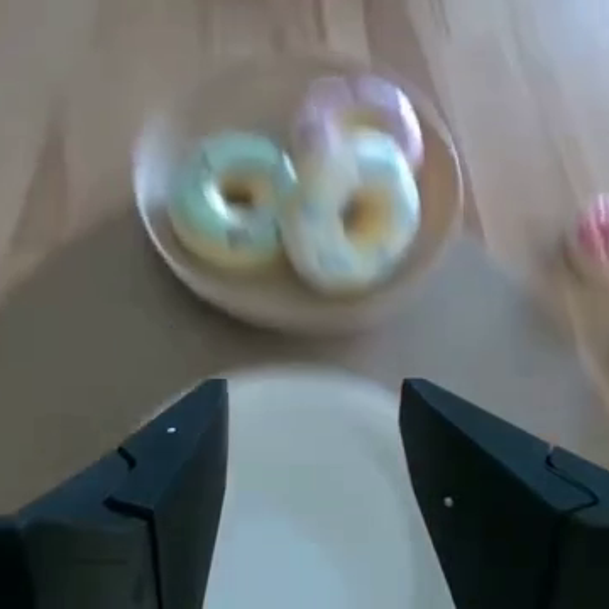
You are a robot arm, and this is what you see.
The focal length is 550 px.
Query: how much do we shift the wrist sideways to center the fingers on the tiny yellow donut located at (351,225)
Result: I'd say 3.3 cm right.
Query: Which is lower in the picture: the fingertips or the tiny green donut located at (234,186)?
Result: In the picture, the fingertips appear lower than the tiny green donut located at (234,186).
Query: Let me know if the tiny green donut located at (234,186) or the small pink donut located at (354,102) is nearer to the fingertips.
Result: I'd say the tiny green donut.
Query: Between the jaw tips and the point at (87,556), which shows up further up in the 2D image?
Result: In the 2D image, the jaw tips appear further up.
